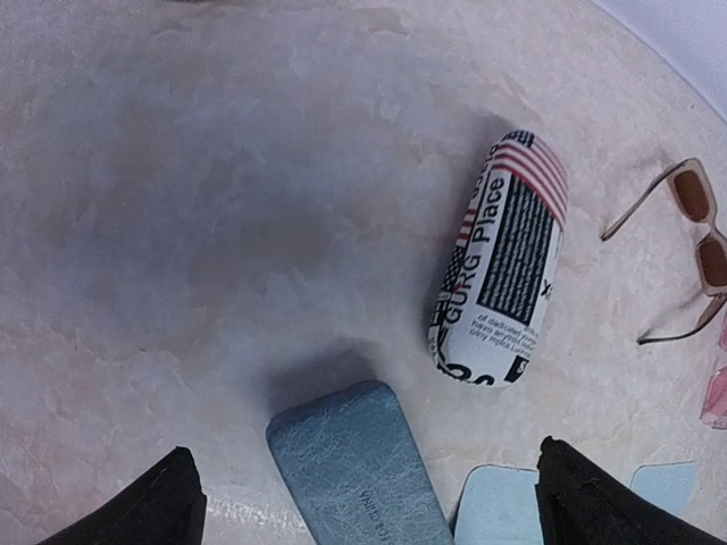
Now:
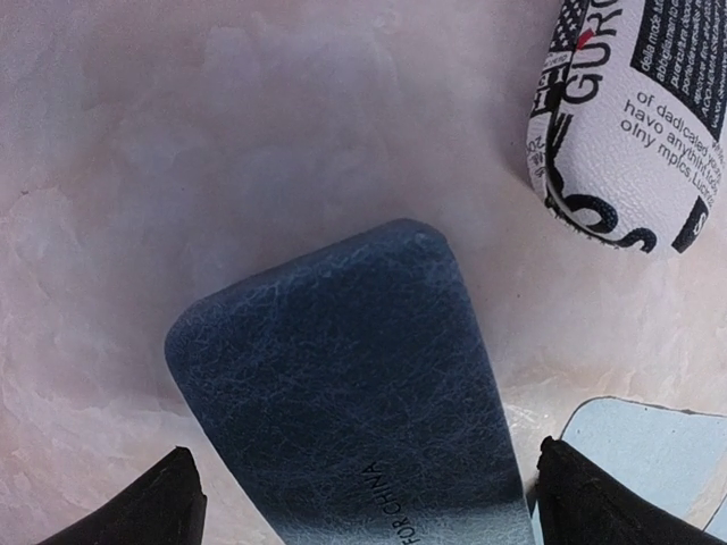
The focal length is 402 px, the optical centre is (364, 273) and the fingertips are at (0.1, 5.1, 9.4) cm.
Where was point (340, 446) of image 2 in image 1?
[350, 482]
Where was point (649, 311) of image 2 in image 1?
[508, 413]
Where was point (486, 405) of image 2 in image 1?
[415, 459]
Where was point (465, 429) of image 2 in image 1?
[406, 471]
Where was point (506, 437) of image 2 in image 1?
[426, 475]
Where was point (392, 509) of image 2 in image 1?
[375, 517]
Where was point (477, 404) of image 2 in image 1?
[411, 458]
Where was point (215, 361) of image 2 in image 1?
[296, 444]
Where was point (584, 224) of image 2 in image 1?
[456, 375]
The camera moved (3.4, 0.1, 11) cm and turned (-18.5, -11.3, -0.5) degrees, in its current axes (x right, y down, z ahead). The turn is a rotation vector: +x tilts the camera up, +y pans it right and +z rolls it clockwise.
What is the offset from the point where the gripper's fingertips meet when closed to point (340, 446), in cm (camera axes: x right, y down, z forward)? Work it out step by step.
Match in image 1: (350, 482)
Lens distortion: too large to triangulate
Estimated depth ≈ 8.1 cm
Right of the camera ≈ -0.5 cm
Down from the camera ≈ 3.7 cm
From the fingertips = (right, down, depth) - fingertips = (-0.5, 3.7, 8.1) - (0.1, 5.1, 9.4) = (-0.6, -1.4, -1.3) cm
Between the fingers? no
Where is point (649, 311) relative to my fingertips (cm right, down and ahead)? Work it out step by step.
Match in image 1: (508, 413)
Lens distortion: too large to triangulate
Estimated depth ≈ 12.0 cm
Right of the camera ≈ 10.3 cm
Down from the camera ≈ 1.4 cm
From the fingertips = (right, down, depth) - fingertips = (10.3, 1.4, 12.0) - (0.1, 5.1, 9.4) = (10.2, -3.7, 2.6) cm
Between the fingers? no
